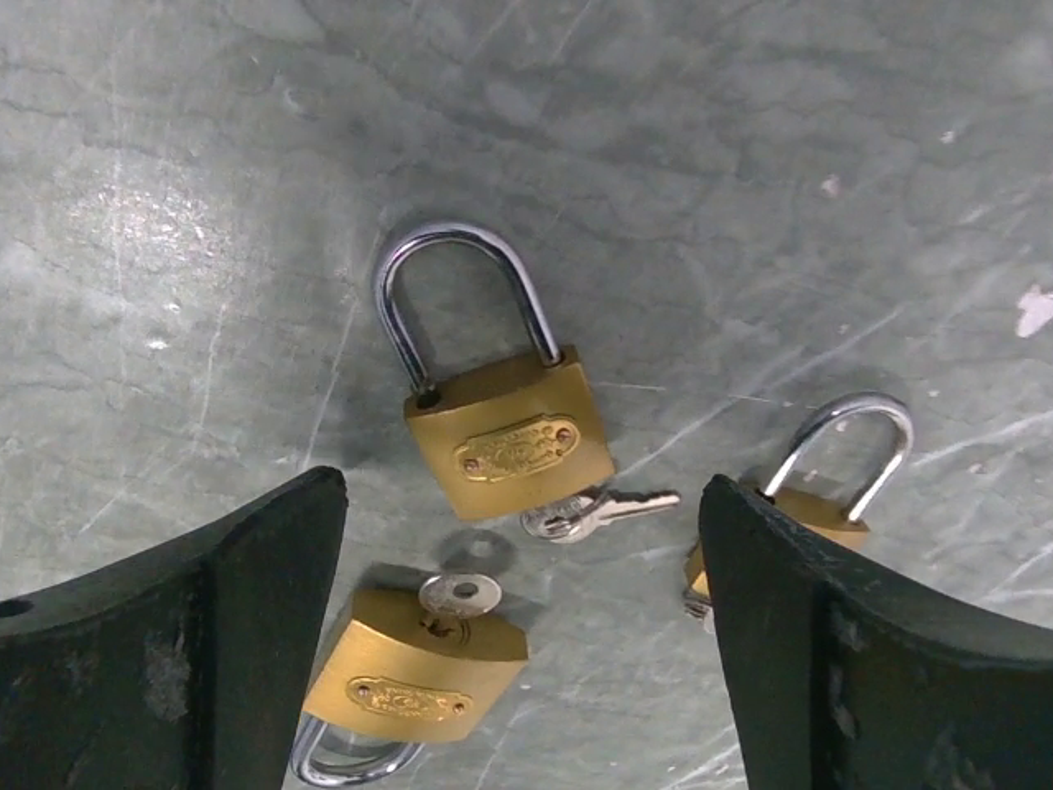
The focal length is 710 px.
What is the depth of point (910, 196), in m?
0.138
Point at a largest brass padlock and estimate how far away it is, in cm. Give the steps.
Pixel: (418, 673)
Endpoints: (335, 649), (499, 694)
Size in pixels = √((499 - 335)² + (694 - 649)²) = 170 px
Real size ≈ 4.5 cm
Distance from the camera = focal length · real size / size in pixels = 710 · 4.5 / 170 = 18.8 cm
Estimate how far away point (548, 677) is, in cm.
21.2
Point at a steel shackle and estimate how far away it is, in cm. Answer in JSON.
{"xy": [431, 234], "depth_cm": 12.6}
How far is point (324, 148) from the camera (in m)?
0.120
